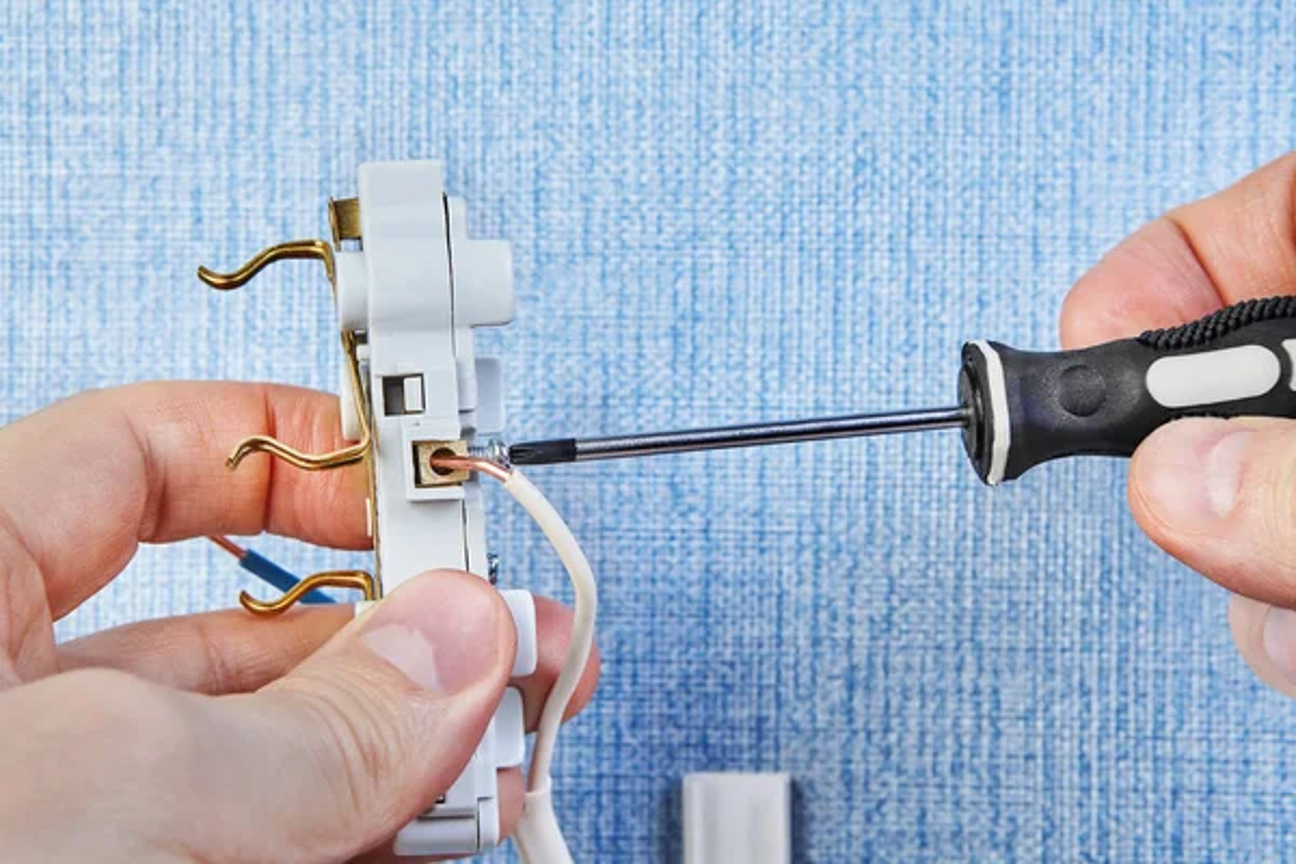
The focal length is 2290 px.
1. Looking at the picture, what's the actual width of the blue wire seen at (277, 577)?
3 millimeters
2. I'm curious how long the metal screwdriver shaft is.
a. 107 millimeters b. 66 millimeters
b
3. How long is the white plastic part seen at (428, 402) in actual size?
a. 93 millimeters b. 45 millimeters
a
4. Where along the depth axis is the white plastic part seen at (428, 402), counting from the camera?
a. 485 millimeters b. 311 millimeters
b
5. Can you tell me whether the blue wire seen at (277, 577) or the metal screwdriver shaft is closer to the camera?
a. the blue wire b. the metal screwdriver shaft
b
